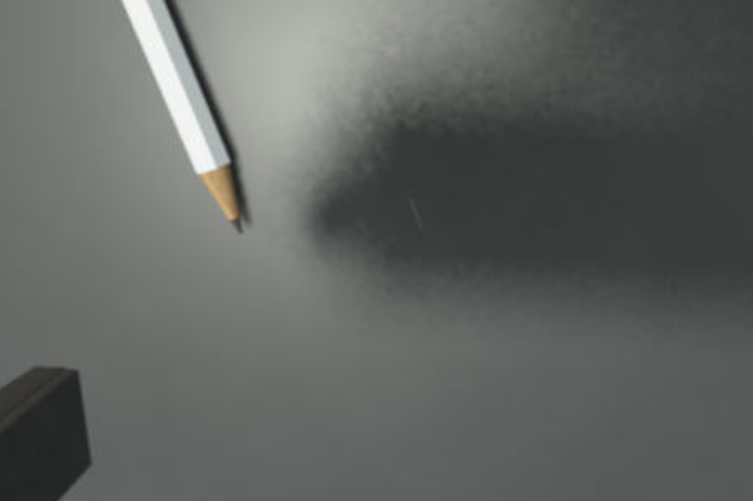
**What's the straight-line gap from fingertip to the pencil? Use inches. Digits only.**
4.6

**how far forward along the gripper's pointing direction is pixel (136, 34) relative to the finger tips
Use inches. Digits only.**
3.2

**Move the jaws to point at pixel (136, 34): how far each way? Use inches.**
3.0 to the left, 2.2 up

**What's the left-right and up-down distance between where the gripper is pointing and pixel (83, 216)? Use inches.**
3.8 to the left, 0.4 up

